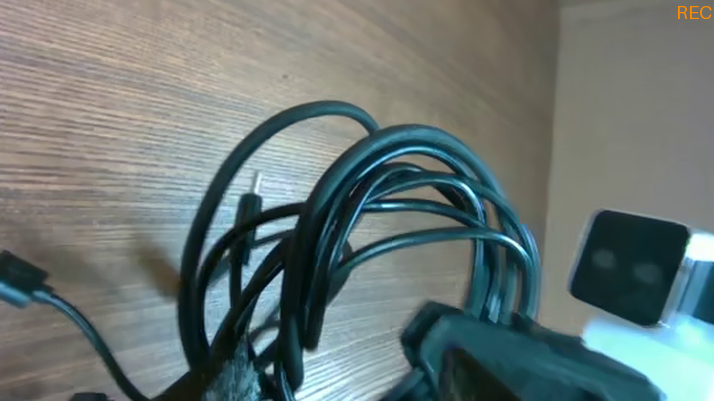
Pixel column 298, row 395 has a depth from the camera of 12.4 in.
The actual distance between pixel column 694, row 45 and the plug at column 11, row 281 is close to 35.6 in.
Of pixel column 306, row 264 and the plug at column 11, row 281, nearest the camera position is pixel column 306, row 264.
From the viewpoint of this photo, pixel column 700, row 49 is 27.1 in away.
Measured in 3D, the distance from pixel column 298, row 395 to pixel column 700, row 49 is 31.4 in.
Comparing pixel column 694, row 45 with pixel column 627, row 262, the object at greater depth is pixel column 694, row 45.
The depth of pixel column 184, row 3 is 9.0 in.
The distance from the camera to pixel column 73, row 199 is 7.5 in.
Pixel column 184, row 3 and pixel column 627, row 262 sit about 9.6 in from each other.
